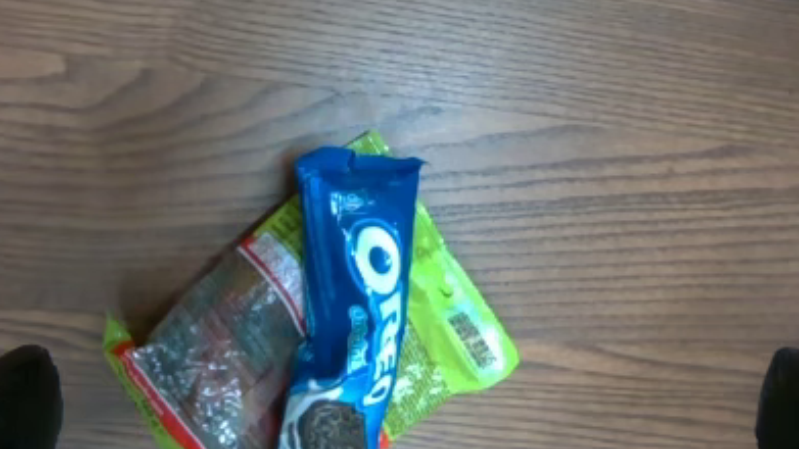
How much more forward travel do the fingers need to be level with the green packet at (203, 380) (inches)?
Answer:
approx. 5.8 inches
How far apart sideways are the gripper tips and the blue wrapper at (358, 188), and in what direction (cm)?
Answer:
left: 1.8 centimetres
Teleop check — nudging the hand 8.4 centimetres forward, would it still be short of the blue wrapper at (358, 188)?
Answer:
yes
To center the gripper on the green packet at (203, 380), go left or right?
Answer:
left
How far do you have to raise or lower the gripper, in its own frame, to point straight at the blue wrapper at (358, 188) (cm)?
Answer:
down: 6.9 centimetres
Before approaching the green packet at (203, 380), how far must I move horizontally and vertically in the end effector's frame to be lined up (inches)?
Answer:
left: 3.4 inches; down: 5.8 inches
